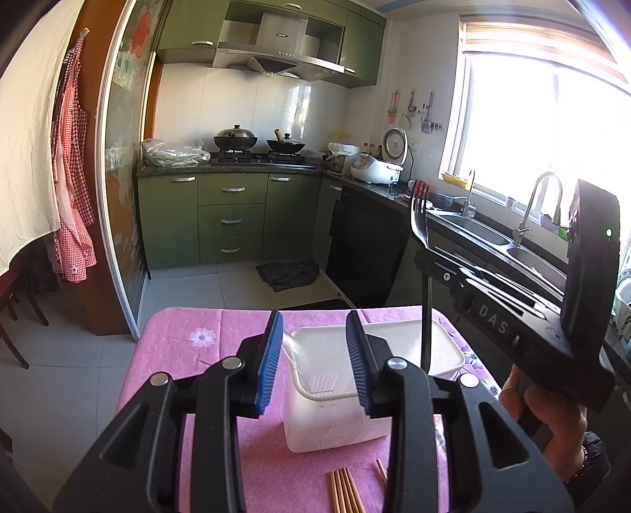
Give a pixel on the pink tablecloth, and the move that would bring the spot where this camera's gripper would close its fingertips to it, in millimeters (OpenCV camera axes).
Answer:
[189, 355], offset (-181, 108, 172)

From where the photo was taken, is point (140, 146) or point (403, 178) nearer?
point (140, 146)

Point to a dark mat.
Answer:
[288,274]

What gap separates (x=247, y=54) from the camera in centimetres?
115.7

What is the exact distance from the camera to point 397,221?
1.111 m

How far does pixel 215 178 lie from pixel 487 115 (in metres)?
1.859

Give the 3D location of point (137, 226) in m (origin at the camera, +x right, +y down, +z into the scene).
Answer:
(-1.159, -0.210, 1.286)

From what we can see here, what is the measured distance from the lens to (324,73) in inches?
59.22

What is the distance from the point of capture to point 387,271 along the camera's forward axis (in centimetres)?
120.3

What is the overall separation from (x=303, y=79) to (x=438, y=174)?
56.25 inches

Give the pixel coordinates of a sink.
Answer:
(477, 233)

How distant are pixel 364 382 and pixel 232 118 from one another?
2.103 metres

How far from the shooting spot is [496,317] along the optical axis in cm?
9.0

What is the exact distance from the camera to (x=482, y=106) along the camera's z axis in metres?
1.099

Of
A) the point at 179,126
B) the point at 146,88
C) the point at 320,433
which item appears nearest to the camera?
the point at 320,433

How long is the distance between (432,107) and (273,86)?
1300 millimetres

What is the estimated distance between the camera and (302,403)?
5.43 inches

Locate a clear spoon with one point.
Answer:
(292, 351)

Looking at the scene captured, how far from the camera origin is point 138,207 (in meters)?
1.302

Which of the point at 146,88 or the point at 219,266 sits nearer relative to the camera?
the point at 146,88

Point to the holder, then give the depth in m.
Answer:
(335, 379), 0.147 m

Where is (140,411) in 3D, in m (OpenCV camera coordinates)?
(-0.052, 0.046, 0.049)
